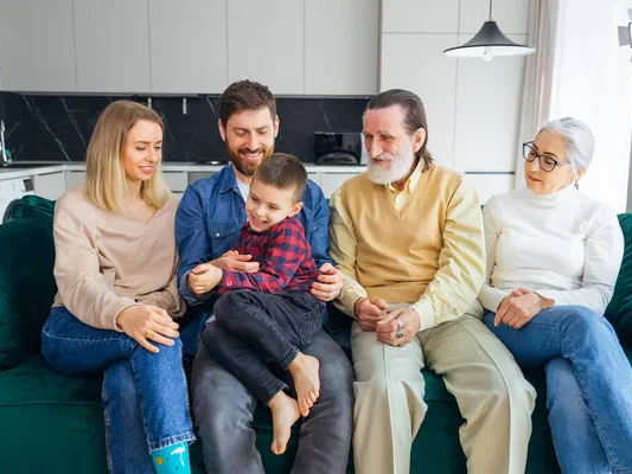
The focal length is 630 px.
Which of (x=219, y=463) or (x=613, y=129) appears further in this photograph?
(x=613, y=129)

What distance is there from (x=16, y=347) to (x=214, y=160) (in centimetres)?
360

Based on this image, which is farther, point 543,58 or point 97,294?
point 543,58

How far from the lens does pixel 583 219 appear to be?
2047mm

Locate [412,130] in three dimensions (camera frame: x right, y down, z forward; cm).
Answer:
(32, -35, 207)

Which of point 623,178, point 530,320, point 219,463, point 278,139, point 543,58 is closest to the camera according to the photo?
point 219,463

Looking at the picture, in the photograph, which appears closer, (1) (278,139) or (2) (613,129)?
(2) (613,129)

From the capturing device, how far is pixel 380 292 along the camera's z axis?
6.70ft

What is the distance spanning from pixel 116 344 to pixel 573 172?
151 centimetres

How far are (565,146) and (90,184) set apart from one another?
1.51 m

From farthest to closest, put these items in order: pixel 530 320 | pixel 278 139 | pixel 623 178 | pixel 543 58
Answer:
pixel 278 139 → pixel 543 58 → pixel 623 178 → pixel 530 320

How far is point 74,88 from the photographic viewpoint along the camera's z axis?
16.4 ft

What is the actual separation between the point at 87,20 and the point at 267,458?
13.9 ft

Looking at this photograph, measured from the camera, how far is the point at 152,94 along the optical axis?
510cm

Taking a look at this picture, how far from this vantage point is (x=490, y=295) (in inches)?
79.0

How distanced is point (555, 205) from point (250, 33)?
135 inches

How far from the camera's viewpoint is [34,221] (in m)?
2.20

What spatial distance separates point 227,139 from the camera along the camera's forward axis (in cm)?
210

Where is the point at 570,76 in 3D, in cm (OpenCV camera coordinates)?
(165, -104, 405)

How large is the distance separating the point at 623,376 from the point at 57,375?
1546 mm

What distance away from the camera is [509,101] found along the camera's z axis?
4745 mm

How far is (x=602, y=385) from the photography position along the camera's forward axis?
1566 mm

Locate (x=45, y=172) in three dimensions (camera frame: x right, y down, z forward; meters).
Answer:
(-1.89, -0.45, 4.44)
